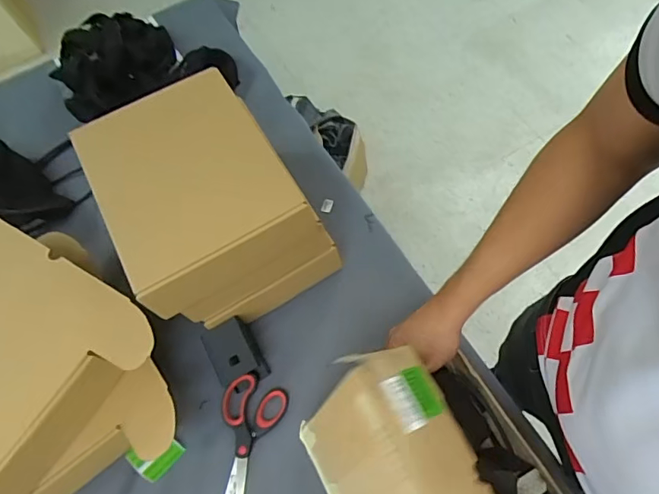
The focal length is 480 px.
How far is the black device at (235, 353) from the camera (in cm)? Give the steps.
Opposite edges: (230, 318), (259, 380)
Actual span ~ 9.1 cm
Span in the image = sqrt((259 - 230)**2 + (380 - 318)**2) = 68 px
Distance = focal length * actual span / span in the image = 480 * 9.1 / 68 = 64.2 cm
